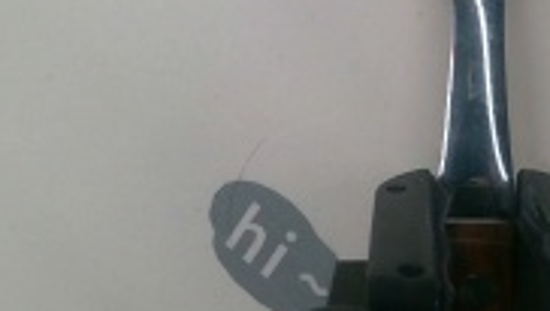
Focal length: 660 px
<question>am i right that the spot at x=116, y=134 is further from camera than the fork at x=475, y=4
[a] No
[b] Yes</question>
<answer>b</answer>
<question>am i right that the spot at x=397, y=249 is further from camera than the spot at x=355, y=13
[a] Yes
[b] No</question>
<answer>b</answer>
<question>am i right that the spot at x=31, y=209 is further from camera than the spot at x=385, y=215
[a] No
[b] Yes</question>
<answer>b</answer>
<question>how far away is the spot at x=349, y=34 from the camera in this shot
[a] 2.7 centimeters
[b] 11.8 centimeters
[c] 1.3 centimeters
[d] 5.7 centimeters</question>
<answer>b</answer>
